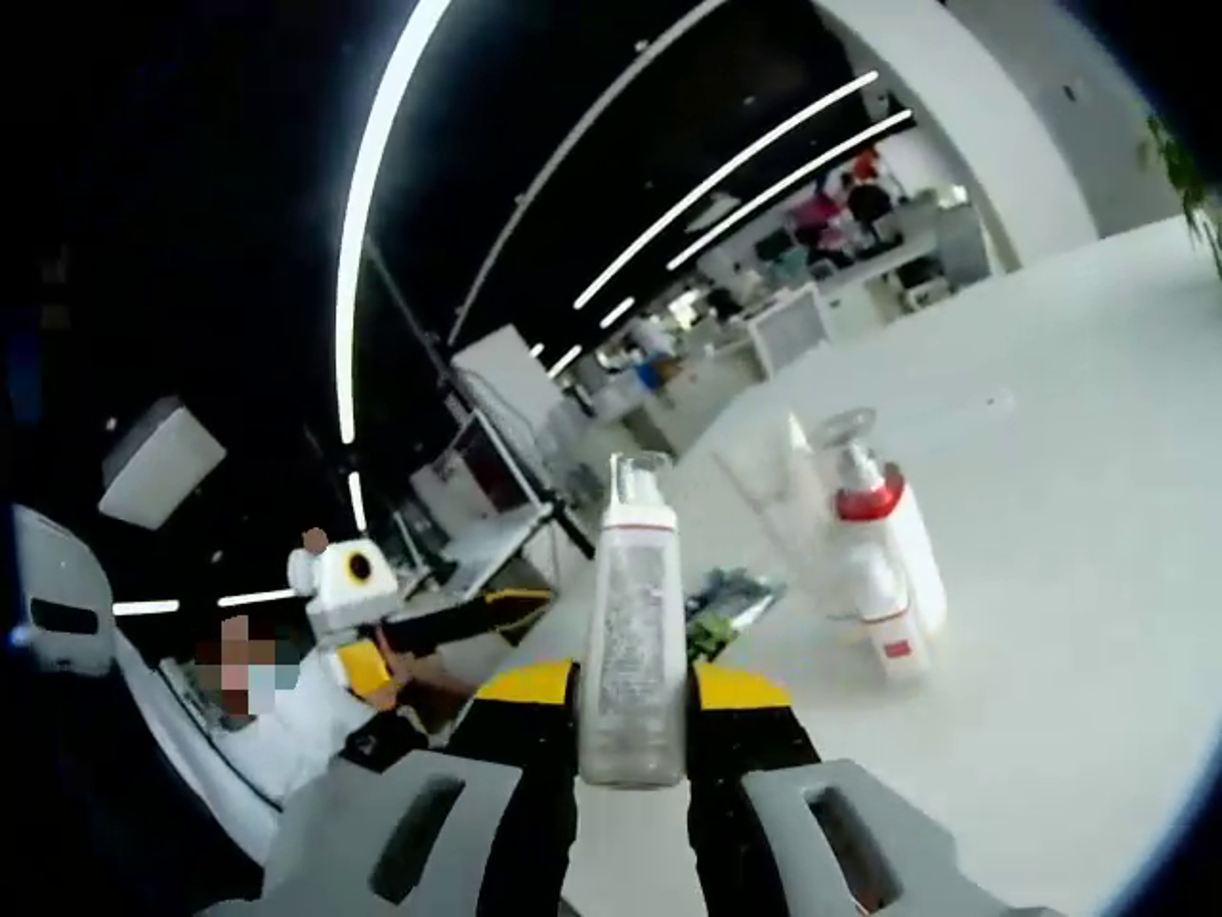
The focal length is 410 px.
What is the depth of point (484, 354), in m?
4.168
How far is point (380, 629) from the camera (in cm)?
24.6
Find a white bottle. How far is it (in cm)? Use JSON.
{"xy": [634, 669], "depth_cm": 9.5}
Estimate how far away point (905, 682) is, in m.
0.194
